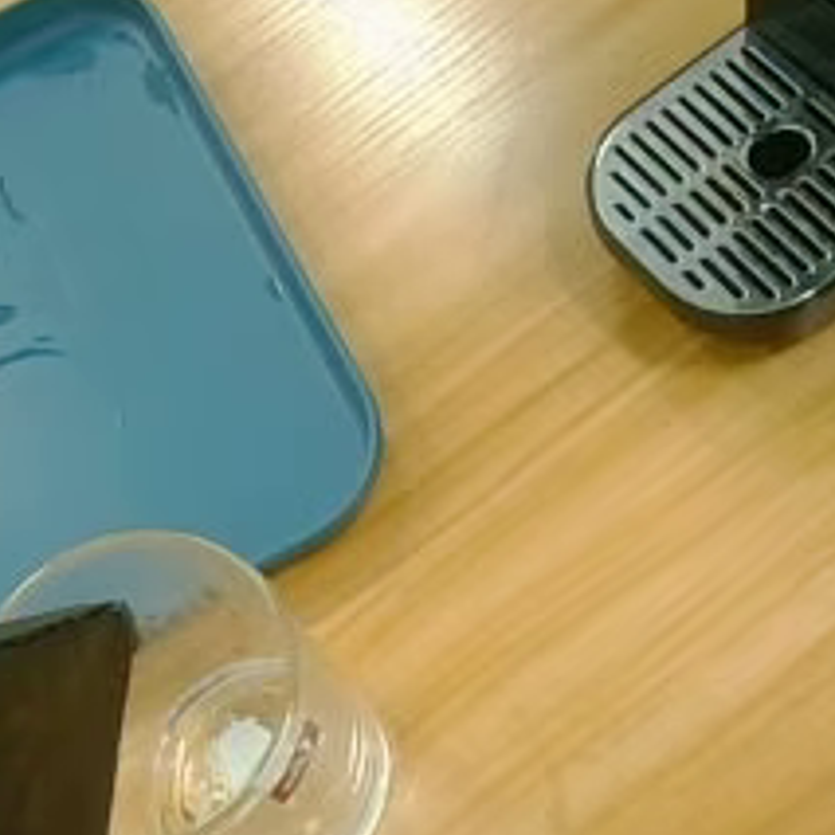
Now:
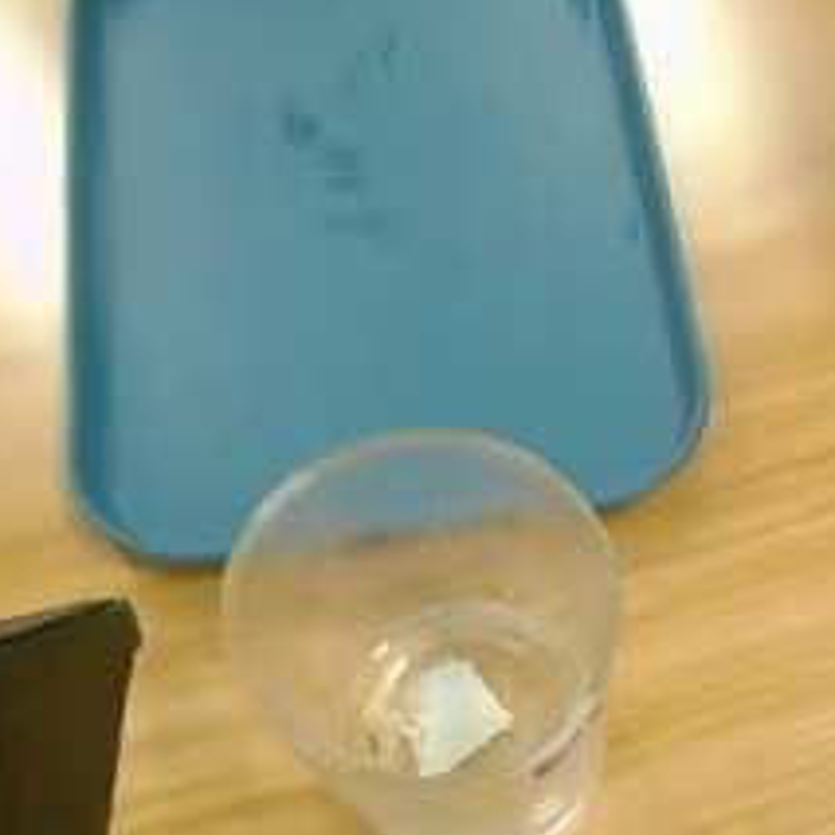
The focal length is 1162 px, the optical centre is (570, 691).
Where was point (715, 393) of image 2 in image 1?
[384, 409]
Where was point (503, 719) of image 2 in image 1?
[296, 750]
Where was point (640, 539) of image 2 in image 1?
[370, 551]
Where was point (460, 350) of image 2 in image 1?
[157, 445]
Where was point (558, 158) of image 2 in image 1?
[188, 240]
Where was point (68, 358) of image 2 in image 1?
out of view
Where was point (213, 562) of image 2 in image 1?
out of view
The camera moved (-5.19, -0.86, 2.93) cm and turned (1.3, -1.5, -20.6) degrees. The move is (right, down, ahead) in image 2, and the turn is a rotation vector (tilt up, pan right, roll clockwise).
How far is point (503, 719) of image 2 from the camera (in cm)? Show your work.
In image 1: (296, 750)
Lens distortion: small
Without the rotation = (296, 750) rotated by (-1.3, 1.5, 20.6) degrees = (319, 681)
Shift in x = 319 - 503 = -184 px
Pixels from centre = 319 - 570 = -251 px
Depth = (focal length × move right - pixels from centre × move ahead) / shift = (1162 × (-5.19) - (-251) × 2.93) / (-184) = (-6030.78 - (-735.43)) / (-184) = -5295.35 / (-184) = 28.8 cm
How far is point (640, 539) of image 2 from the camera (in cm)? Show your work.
In image 1: (370, 551)
Lens distortion: small
Without the rotation = (370, 551) rotated by (-1.3, 1.5, 20.6) degrees = (458, 522)
Shift in x = 458 - 640 = -182 px
Pixels from centre = 458 - 570 = -112 px
Depth = (focal length × move right - pixels from centre × move ahead) / shift = (1162 × (-5.19) - (-112) × 2.93) / (-182) = (-6030.78 - (-328.16)) / (-182) = -5702.62 / (-182) = 31.3 cm
